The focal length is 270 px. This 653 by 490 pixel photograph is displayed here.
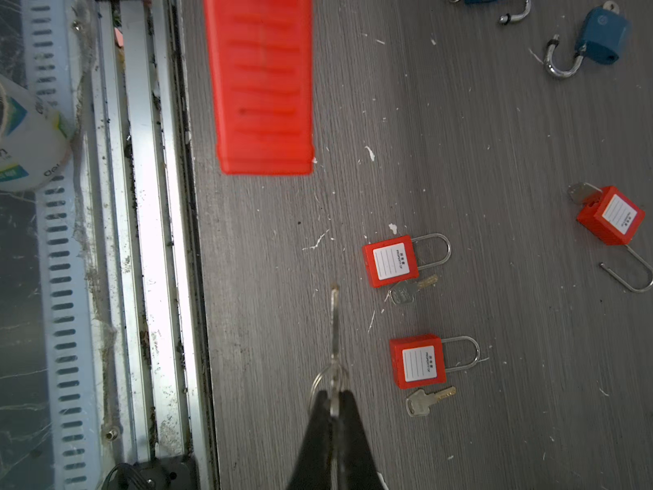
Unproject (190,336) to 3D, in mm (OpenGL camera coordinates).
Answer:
(-127, -80, -262)

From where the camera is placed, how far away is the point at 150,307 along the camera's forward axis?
0.261m

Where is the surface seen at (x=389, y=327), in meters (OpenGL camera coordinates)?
(0.064, -0.078, -0.271)

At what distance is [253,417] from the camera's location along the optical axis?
0.261 m

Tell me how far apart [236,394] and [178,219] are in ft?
0.543

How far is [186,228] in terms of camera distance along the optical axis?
273 mm

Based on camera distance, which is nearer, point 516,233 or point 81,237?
point 81,237

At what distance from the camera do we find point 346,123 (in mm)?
282

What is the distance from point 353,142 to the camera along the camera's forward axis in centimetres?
28.1

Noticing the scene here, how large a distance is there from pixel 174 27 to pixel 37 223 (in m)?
0.221

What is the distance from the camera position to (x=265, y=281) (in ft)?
0.884

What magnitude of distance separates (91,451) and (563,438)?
45.3cm

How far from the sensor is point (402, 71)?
0.288 meters

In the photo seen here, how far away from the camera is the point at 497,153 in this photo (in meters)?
0.286

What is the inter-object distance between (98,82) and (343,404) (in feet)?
1.136

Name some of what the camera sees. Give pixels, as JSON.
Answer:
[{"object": "ring", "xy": [316, 383]}]
